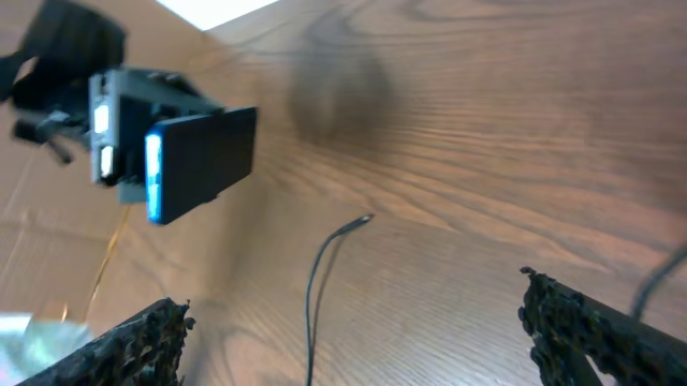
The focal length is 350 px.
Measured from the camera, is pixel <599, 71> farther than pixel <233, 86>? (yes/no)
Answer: No.
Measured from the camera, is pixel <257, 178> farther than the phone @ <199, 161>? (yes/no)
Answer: Yes.
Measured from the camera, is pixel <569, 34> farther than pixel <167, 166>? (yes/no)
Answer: Yes.
